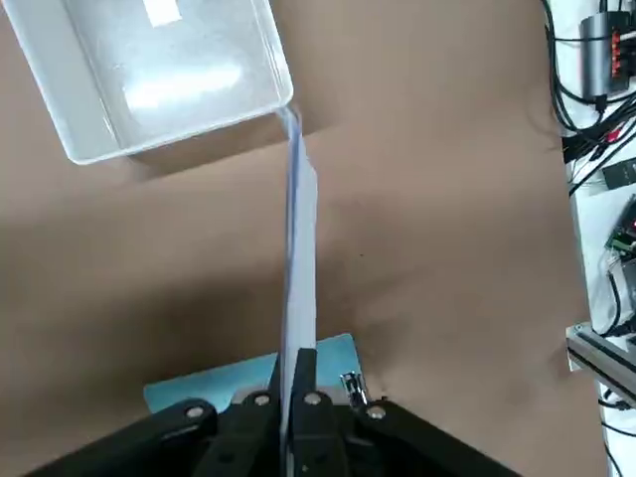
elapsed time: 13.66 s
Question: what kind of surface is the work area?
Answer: It's a plain, smooth brown surface.

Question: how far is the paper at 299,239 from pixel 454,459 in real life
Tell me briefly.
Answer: Roughly 3.5 inches in a straight line.

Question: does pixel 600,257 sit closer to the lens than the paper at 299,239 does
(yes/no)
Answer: No.

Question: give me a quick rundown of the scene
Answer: A black gripper at the bottom is holding a thin, whitish sheet-like item edge-on over a brown surface. A translucent plastic container sits at the top left, and a flat light-blue piece is partly hidden behind the gripper. Cables and electronics run along the right edge.

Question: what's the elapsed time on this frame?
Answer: The elapsed time is 13.66 s.

